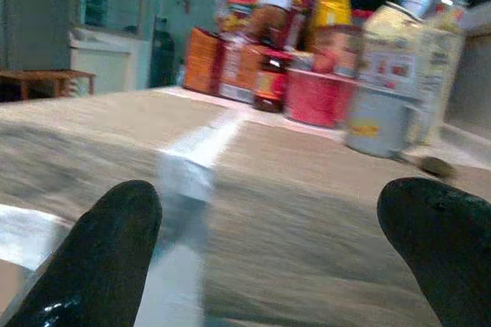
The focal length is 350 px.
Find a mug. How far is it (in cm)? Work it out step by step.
Location: (383, 117)
Edge pixels: (348, 114), (425, 134)
Size in pixels = √((425 − 348)² + (134 − 114)²) = 80 px
True size ≈ 9.6 cm
Depth = focal length × true size ÷ size in pixels = 350 × 9.6 ÷ 80 = 42.0 cm
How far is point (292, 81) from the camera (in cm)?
58.3
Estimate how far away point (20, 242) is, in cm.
33.2
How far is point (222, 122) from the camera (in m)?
0.459
